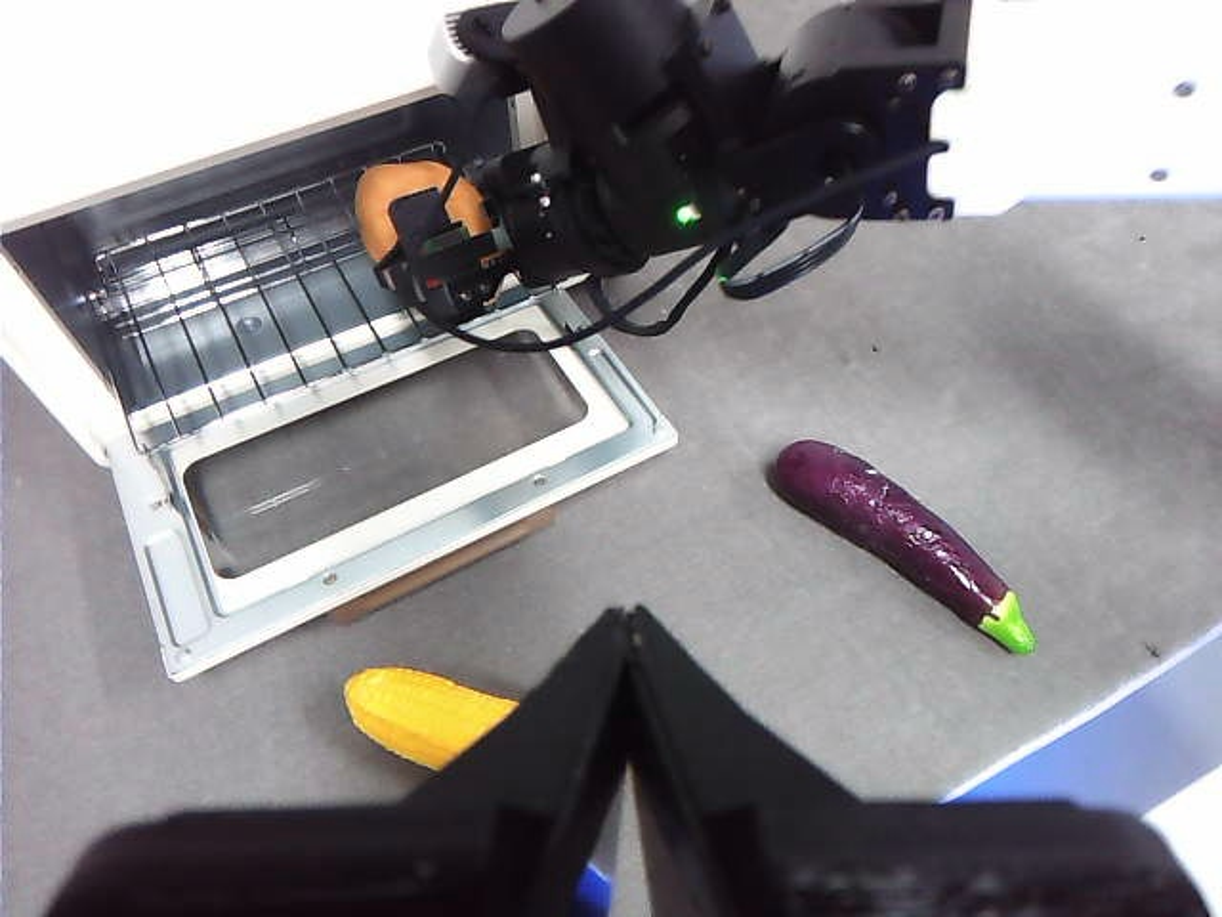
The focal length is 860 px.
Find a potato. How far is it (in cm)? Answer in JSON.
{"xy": [375, 191], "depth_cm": 46.7}
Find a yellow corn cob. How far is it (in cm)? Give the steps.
Pixel: (424, 717)
Edges: (410, 760), (437, 675)
Span in pixels = sqrt((437 - 410)**2 + (760 - 675)**2) = 89 px
True span ~ 4.2 cm
Depth = focal length * true span / span in pixels = 860 * 4.2 / 89 = 40.6 cm
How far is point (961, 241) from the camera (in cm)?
65.4
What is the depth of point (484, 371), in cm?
59.0
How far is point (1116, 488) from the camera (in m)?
0.54
